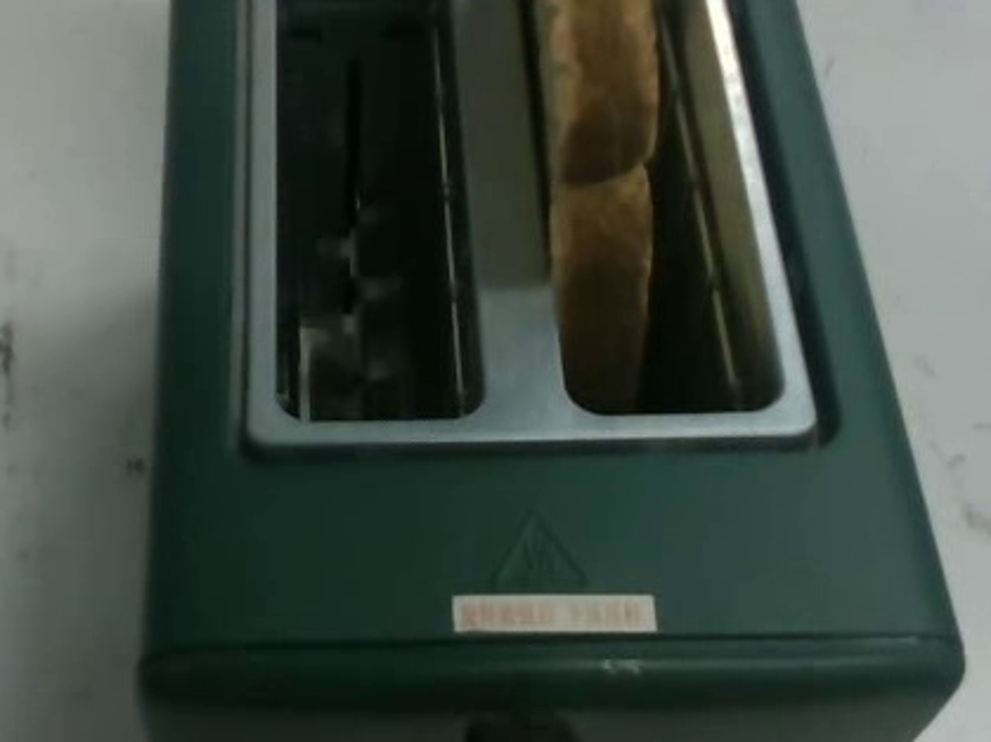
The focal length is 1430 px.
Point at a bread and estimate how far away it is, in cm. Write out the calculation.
Pixel: (597, 22)
Endpoints: (549, 196), (648, 188)
Size in pixels = sqrt((648 - 549)^2 + (196 - 188)^2) = 99 px
True size ≈ 1.6 cm
Distance from the camera = focal length * true size / size in pixels = 1430 * 1.6 / 99 = 23.1 cm
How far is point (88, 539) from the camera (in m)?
0.416
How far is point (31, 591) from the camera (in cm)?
40.9
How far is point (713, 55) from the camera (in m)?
0.279
